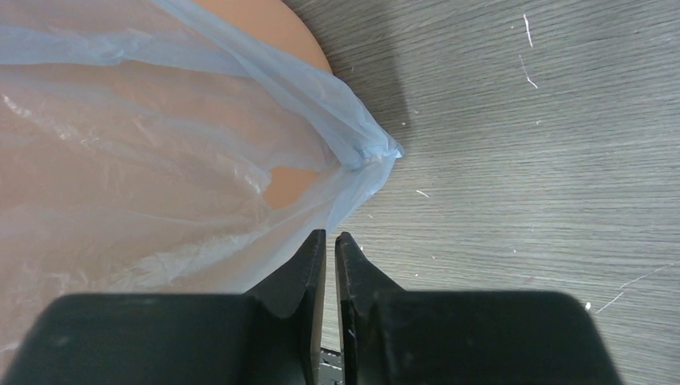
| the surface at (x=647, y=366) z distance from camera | 0.214 metres |
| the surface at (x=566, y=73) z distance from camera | 0.180 metres |
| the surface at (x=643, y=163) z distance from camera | 0.178 metres |
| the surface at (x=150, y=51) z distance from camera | 0.116 metres |
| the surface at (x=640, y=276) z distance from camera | 0.197 metres |
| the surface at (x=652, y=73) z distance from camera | 0.164 metres |
